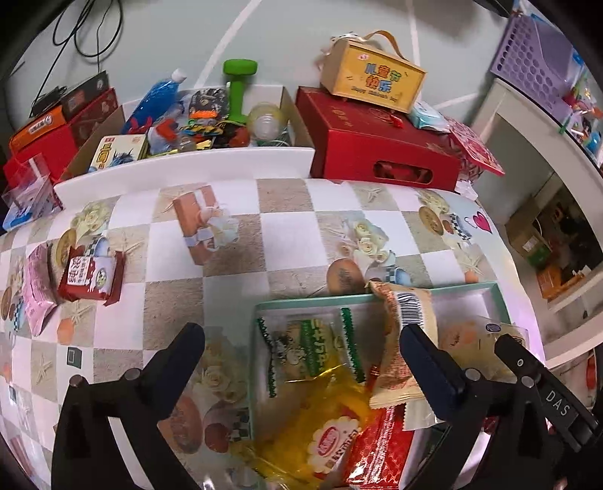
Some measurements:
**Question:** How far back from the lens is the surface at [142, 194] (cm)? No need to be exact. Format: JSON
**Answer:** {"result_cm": 23}

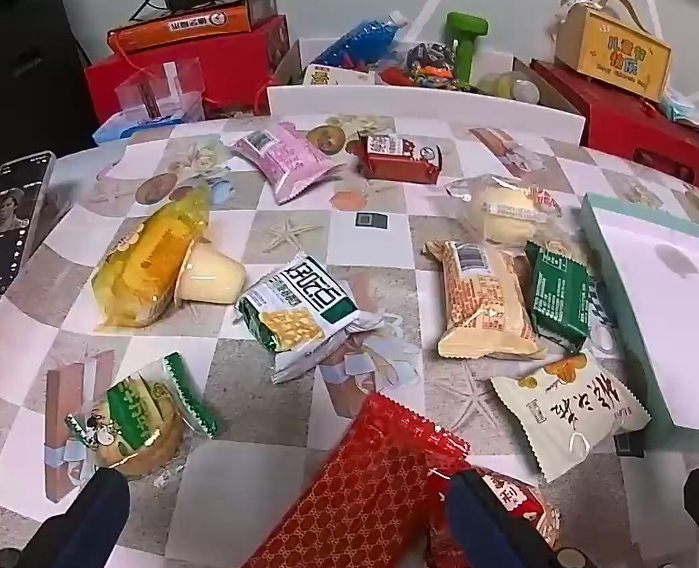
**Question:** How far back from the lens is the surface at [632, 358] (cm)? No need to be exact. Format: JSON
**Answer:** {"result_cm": 23}

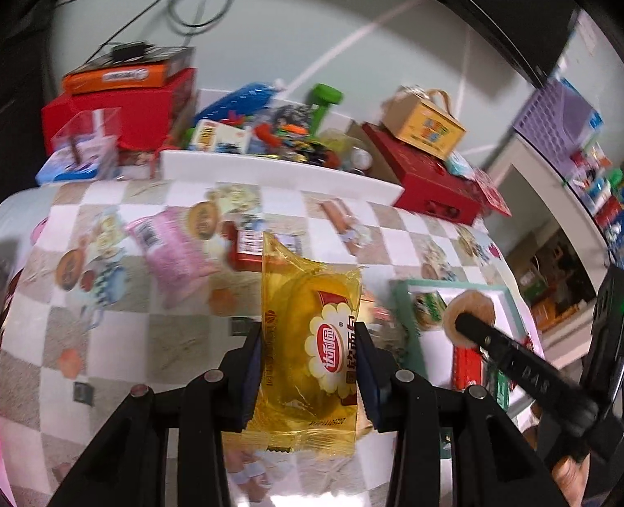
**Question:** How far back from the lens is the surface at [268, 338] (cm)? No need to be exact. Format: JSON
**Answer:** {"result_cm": 11}

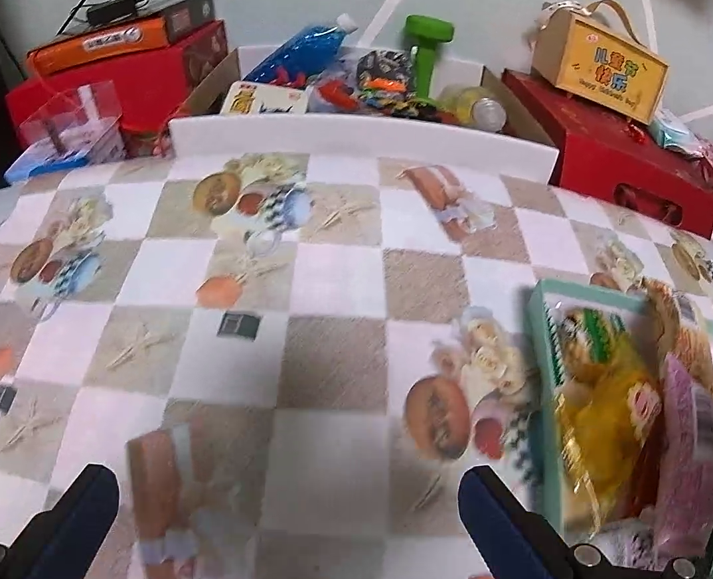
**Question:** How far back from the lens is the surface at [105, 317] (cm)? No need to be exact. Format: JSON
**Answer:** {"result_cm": 24}

